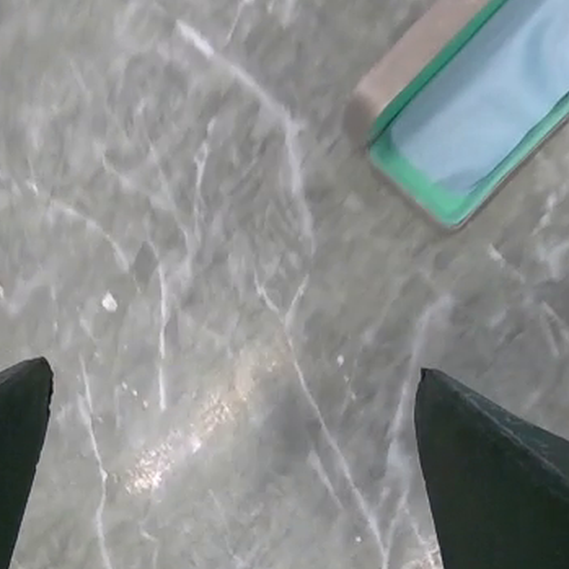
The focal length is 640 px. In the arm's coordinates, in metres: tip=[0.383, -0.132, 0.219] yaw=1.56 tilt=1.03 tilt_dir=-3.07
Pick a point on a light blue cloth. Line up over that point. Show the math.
Light blue cloth: pixel (555, 31)
Going straight down, the gripper lands at: (297, 389)
Gap right in the image ≈ 0.140 m
Gap up in the image ≈ 0.193 m
Image right, in the arm's axes = (cos(yaw), sin(yaw)) = (cos(1.56), sin(1.56)) = (0.011, 1.000)
Image up, in the arm's axes = (-sin(yaw), cos(yaw)) = (-1.000, 0.011)
Move = gap right × image right + gap up × image up = 0.140 × (0.011, 1.000) + 0.193 × (-1.000, 0.011) = (-0.191, 0.142) m
New position = tip + move = (0.383, -0.132) + (-0.191, 0.142) = (0.192, 0.010) m
Length of the move = √((-0.191)² + 0.142²) = 0.238 m
Lined up before moving (within 0.02 m)? 0.238 ≥ 0.02, so no
